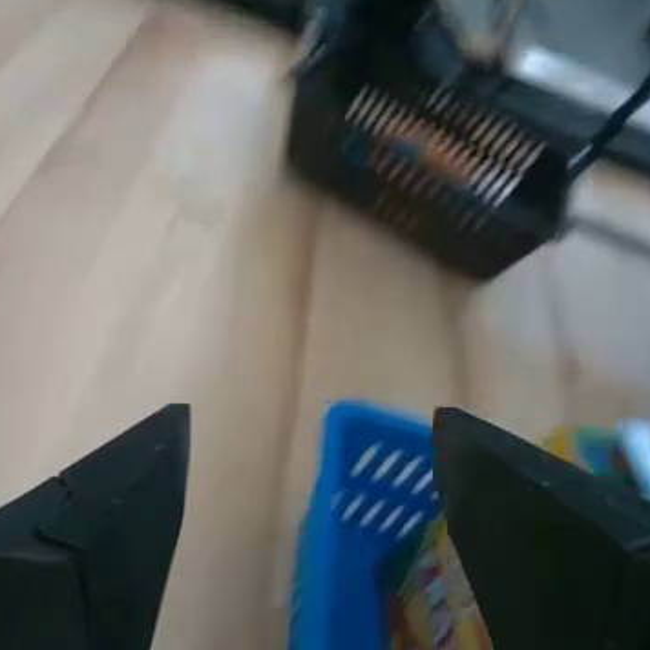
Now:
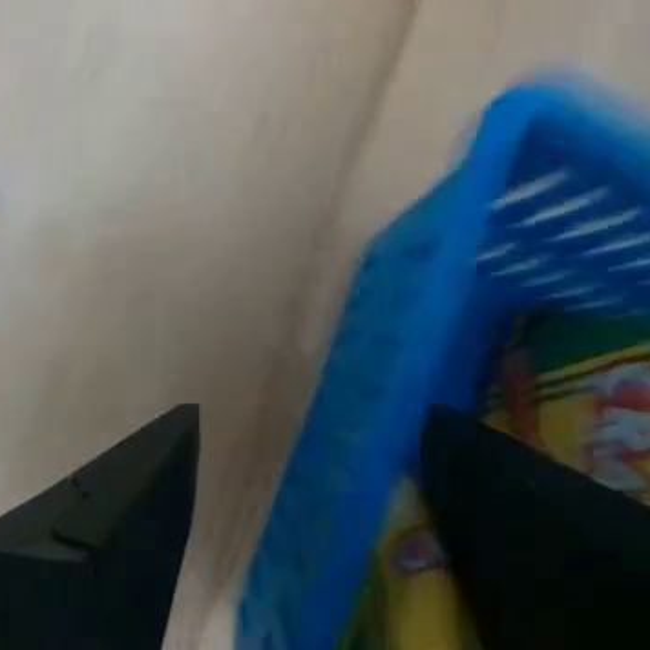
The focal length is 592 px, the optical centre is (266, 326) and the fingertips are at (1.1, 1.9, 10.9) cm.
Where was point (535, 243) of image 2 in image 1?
[376, 493]
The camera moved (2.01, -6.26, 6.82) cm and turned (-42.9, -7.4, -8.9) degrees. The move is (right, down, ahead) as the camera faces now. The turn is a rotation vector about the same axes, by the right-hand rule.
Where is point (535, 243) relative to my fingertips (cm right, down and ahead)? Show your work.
Same point in image 1: (376, 493)
Lens distortion: small
Corrected for the turn = (376, 493) rotated by (42.9, 7.4, 8.9) degrees = (480, 47)
Shift in y = 47 - 243 = -196 px
Pixels from centre = 47 - 326 = -279 px
Depth = (focal length * move down - pixels from centre * move ahead) / shift = (592 * (-6.26) - (-279) * 6.82) / (-196) = (-3705.92 - (-1902.78)) / (-196) = -1803.14 / (-196) = 9.2 cm
Right of the camera = (x - centre x) * depth / focal length = (535 - 266) * 9.2 / 592 = 4.2 cm
Down from the camera = (y - centre y) * depth / focal length = (243 - 326) * 9.2 / 592 = -1.3 cm
From the fingertips = (right, down, depth) - fingertips = (4.2, -1.3, 9.2) - (1.1, 1.9, 10.9) = (3.1, -3.2, -1.7) cm
Between the fingers? no
